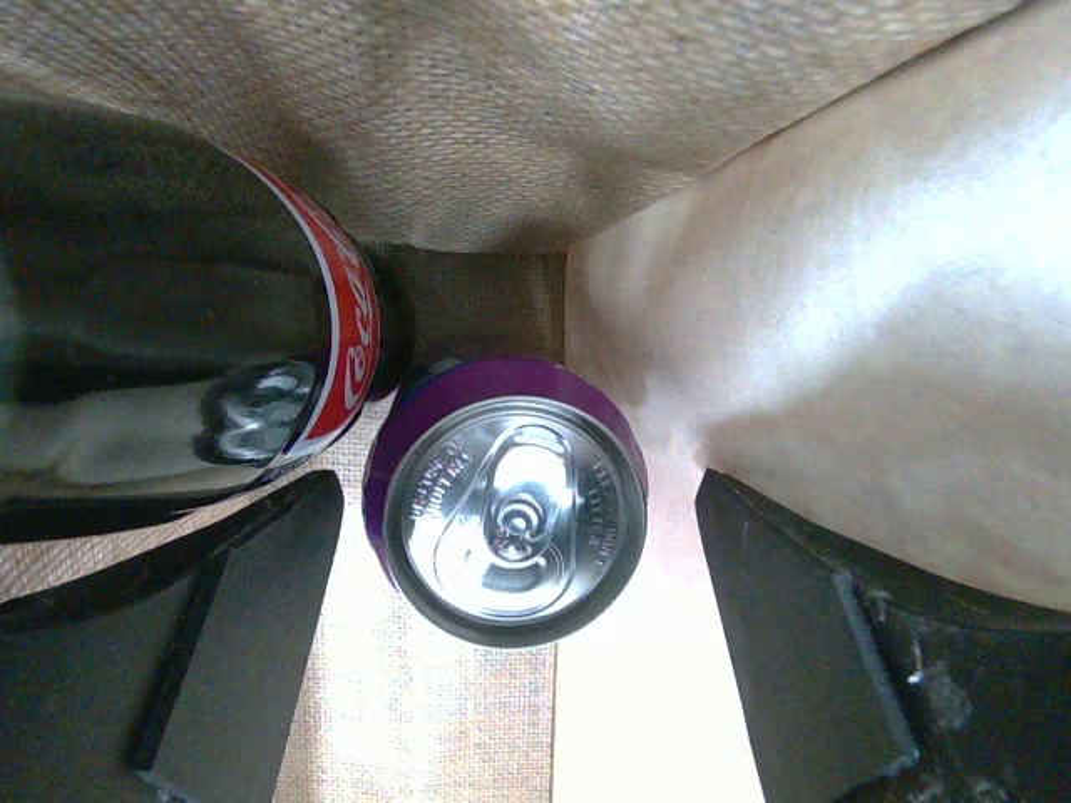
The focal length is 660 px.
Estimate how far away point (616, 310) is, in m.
0.168
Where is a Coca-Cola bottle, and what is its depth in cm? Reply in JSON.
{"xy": [198, 330], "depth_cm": 7.9}
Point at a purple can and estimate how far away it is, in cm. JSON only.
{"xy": [507, 475], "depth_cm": 13.0}
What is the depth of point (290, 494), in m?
0.128
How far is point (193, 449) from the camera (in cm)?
8.2
